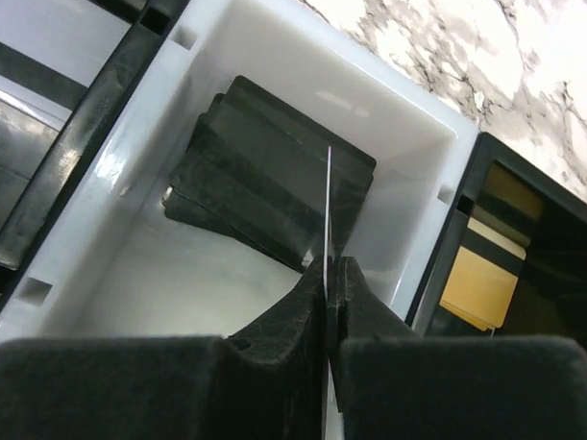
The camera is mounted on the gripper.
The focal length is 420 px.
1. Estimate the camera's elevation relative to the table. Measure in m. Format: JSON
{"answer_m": 0.22}
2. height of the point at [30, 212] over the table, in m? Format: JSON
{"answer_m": 0.08}
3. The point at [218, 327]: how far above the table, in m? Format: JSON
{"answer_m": 0.00}
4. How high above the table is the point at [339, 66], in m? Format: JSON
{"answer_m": 0.07}
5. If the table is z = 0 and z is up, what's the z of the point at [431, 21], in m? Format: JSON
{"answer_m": 0.00}
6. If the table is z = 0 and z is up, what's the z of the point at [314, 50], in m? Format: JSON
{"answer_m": 0.07}
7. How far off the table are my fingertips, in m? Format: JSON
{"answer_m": 0.08}
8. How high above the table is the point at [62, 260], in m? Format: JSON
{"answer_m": 0.08}
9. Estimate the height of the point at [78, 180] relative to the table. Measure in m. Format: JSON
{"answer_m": 0.08}
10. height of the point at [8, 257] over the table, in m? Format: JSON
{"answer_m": 0.08}
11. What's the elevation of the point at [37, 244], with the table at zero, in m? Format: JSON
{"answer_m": 0.08}
